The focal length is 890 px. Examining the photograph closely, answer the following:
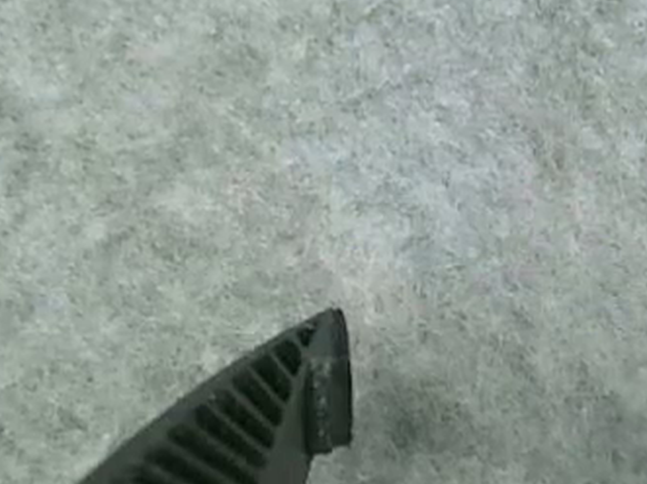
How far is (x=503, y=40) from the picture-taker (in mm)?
224

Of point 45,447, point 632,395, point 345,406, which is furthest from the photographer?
point 632,395

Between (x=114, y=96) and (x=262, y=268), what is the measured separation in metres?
0.049

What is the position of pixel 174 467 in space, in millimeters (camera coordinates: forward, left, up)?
(101, 16, -24)

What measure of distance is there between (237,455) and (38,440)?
0.252ft

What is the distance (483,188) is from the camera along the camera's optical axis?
0.683ft

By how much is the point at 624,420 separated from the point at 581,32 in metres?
0.102

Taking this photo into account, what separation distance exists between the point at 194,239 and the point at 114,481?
0.095 metres

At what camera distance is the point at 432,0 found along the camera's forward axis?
22.2cm

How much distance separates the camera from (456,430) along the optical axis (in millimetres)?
188

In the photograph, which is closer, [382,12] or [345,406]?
[345,406]

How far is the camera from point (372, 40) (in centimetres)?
21.4

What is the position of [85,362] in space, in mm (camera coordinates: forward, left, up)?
(174, 45, -22)

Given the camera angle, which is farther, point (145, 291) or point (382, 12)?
point (382, 12)

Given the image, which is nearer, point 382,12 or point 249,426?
point 249,426

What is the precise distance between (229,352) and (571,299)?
8.0cm

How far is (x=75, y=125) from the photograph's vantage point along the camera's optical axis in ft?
0.618

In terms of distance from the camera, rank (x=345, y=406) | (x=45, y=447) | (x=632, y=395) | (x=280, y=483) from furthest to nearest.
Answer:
(x=632, y=395), (x=45, y=447), (x=345, y=406), (x=280, y=483)

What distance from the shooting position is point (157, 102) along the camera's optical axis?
194mm

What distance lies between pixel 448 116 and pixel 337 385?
0.338 ft

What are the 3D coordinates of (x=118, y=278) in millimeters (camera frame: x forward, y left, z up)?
(181, 40, -7)

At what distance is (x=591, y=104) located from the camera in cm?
22.5

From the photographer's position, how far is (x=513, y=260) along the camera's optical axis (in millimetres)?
204
